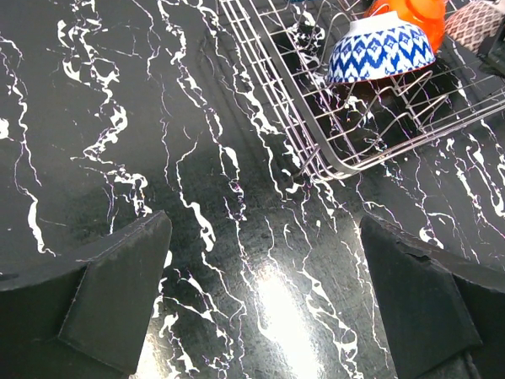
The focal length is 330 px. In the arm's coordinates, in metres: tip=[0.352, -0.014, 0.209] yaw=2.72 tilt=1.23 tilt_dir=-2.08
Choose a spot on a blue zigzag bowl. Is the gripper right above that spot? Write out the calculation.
Blue zigzag bowl: at (383, 46)
Where the gripper would land: (222, 265)
Gap right in the image: about 0.131 m
Gap up in the image: about 0.199 m
Image right, in the arm's axes = (cos(yaw), sin(yaw)) = (cos(2.72), sin(2.72)) = (-0.912, 0.409)
Image up, in the arm's axes = (-sin(yaw), cos(yaw)) = (-0.409, -0.912)
Move = gap right * image right + gap up * image up = 0.131 * (-0.912, 0.409) + 0.199 * (-0.409, -0.912) = (-0.201, -0.128) m
New position = tip + move = (0.352, -0.014) + (-0.201, -0.128) = (0.151, -0.142) m
Distance to move = sqrt((-0.201)^2 + (-0.128)^2) = 0.238 m
Lined up (within 0.02 m)? 0.238 >= 0.02, so no
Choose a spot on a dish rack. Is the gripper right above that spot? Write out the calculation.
Dish rack: at (343, 129)
Where the gripper would land: (222, 265)
Gap right in the image: about 0.142 m
Gap up in the image: about 0.171 m
Image right, in the arm's axes = (cos(yaw), sin(yaw)) = (cos(2.72), sin(2.72)) = (-0.912, 0.409)
Image up, in the arm's axes = (-sin(yaw), cos(yaw)) = (-0.409, -0.912)
Move = gap right * image right + gap up * image up = 0.142 * (-0.912, 0.409) + 0.171 * (-0.409, -0.912) = (-0.199, -0.098) m
New position = tip + move = (0.352, -0.014) + (-0.199, -0.098) = (0.153, -0.112) m
Distance to move = sqrt((-0.199)^2 + (-0.098)^2) = 0.222 m
Lined up (within 0.02 m)? 0.222 >= 0.02, so no
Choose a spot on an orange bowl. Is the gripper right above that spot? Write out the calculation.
Orange bowl: at (416, 5)
Where the gripper would land: (222, 265)
Gap right in the image: about 0.206 m
Gap up in the image: about 0.301 m
Image right, in the arm's axes = (cos(yaw), sin(yaw)) = (cos(2.72), sin(2.72)) = (-0.912, 0.409)
Image up, in the arm's axes = (-sin(yaw), cos(yaw)) = (-0.409, -0.912)
Move = gap right * image right + gap up * image up = 0.206 * (-0.912, 0.409) + 0.301 * (-0.409, -0.912) = (-0.311, -0.190) m
New position = tip + move = (0.352, -0.014) + (-0.311, -0.190) = (0.041, -0.204) m
Distance to move = sqrt((-0.311)^2 + (-0.190)^2) = 0.364 m
Lined up (within 0.02 m)? 0.364 >= 0.02, so no
